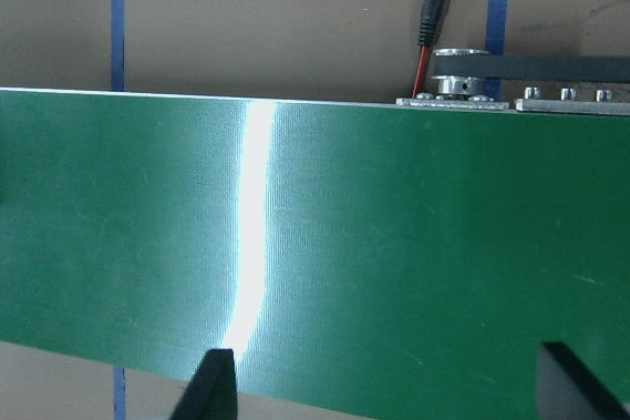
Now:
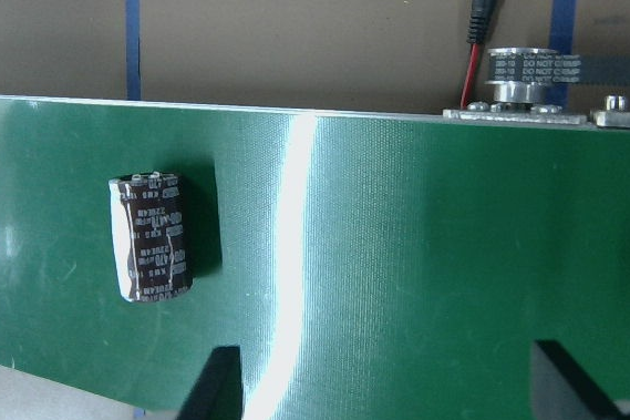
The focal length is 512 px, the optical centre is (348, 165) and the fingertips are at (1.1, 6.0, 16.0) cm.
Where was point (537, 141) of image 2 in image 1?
[468, 123]
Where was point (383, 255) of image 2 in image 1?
[338, 226]
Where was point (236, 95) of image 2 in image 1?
[210, 88]
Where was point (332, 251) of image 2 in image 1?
[291, 221]
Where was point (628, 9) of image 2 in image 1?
[547, 19]
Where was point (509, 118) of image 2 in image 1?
[449, 104]
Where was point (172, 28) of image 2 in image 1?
[154, 28]
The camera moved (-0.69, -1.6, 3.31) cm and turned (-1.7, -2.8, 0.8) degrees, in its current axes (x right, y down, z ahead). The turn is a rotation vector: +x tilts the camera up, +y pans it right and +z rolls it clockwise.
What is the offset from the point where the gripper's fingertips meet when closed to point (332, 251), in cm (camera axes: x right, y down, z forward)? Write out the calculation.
In image 1: (291, 221)
Lens distortion: small
Corrected for the turn = (291, 221) rotated by (1.7, 2.8, -0.8) degrees = (317, 206)
Shift in y = 206 - 251 = -45 px
Pixels from centre = 206 - 165 = 41 px
Depth = (focal length * move down - pixels from centre * move ahead) / shift = (512 * (-1.6) - 41 * 3.31) / (-45) = (-819.2 - 135.71) / (-45) = -954.91 / (-45) = 21.2 cm
Right of the camera = (x - centre x) * depth / focal length = (332 - 348) * 21.2 / 512 = -0.7 cm
Down from the camera = (y - centre y) * depth / focal length = (251 - 165) * 21.2 / 512 = 3.6 cm
Offset = (right, down, depth) - fingertips = (-0.7, 3.6, 21.2) - (1.1, 6.0, 16.0) = (-1.8, -2.4, 5.2) cm
Is that point where the fingertips would close? no
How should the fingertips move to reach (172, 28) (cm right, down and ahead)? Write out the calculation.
In image 1: (154, 28)
Lens distortion: small
Corrected for the turn = (154, 28) rotated by (1.7, 2.8, -0.8) degrees = (179, 17)
Shift in y = 17 - 28 = -11 px
Pixels from centre = 17 - 165 = -148 px
Depth = (focal length * move down - pixels from centre * move ahead) / shift = (512 * (-1.6) - (-148) * 3.31) / (-11) = (-819.2 - (-489.88)) / (-11) = -329.32 / (-11) = 29.9 cm
Right of the camera = (x - centre x) * depth / focal length = (172 - 348) * 29.9 / 512 = -10.3 cm
Down from the camera = (y - centre y) * depth / focal length = (28 - 165) * 29.9 / 512 = -8.0 cm
Offset = (right, down, depth) - fingertips = (-10.3, -8.0, 29.9) - (1.1, 6.0, 16.0) = (-11.4, -14.0, 13.9) cm
Is that point where the fingertips would close? no
